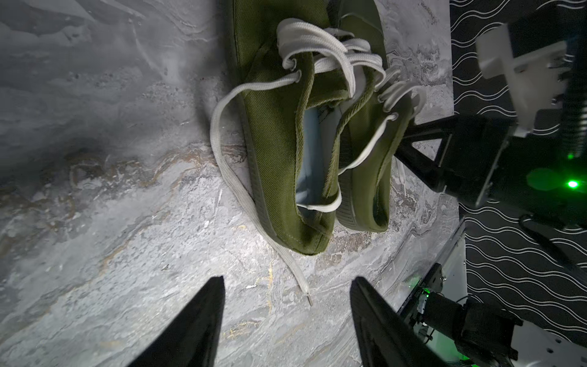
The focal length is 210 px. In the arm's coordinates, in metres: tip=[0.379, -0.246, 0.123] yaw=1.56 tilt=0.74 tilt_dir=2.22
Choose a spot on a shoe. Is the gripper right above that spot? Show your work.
Shoe: pixel (374, 131)
Spot straight below the gripper: (216, 229)
Gap right in the image ≈ 0.124 m
Gap up in the image ≈ 0.083 m
Image right, in the arm's axes = (cos(yaw), sin(yaw)) = (cos(1.56), sin(1.56)) = (0.011, 1.000)
Image up, in the arm's axes = (-sin(yaw), cos(yaw)) = (-1.000, 0.011)
Move = gap right · image right + gap up · image up = 0.124 · (0.011, 1.000) + 0.083 · (-1.000, 0.011) = (-0.082, 0.125) m
Goal = tip + move = (0.379, -0.246) + (-0.082, 0.125) = (0.297, -0.121) m
Distance to move = √((-0.082)² + 0.125²) = 0.149 m
Lined up (within 0.02 m)? 0.149 ≥ 0.02, so no
